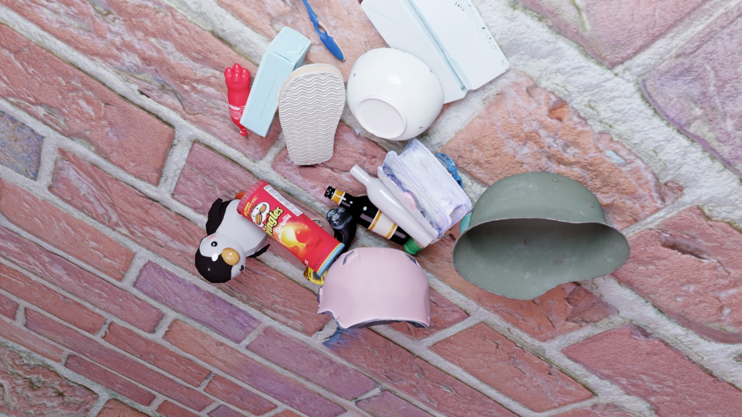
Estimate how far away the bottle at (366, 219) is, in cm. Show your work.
Edges: (331, 186), (400, 245)
True size parallel to the image plane: about 17.6 cm
Size in the image = sqrt((400 - 331)^2 + (245 - 186)^2) = 91 px
Focal length: about 530 px
Depth = focal length * true size / size in the image = 530 * 17.6 / 91 = 102.5 cm
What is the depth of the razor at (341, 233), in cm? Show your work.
Edges: (331, 209), (347, 250)
True size parallel to the image plane: about 9.3 cm
Size in the image = sqrt((347 - 331)^2 + (250 - 209)^2) = 44 px
Depth = focal length * true size / size in the image = 530 * 9.3 / 44 = 112.0 cm
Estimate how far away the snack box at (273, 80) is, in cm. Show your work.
Edges: (296, 30), (247, 128)
True size parallel to the image plane: about 17.8 cm
Size in the image = sqrt((296 - 247)^2 + (128 - 30)^2) = 110 px
Depth = focal length * true size / size in the image = 530 * 17.8 / 110 = 85.8 cm
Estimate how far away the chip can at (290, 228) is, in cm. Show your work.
Edges: (246, 191), (334, 260)
True size parallel to the image plane: about 22.5 cm
Size in the image = sqrt((334 - 246)^2 + (260 - 191)^2) = 112 px
Depth = focal length * true size / size in the image = 530 * 22.5 / 112 = 106.5 cm
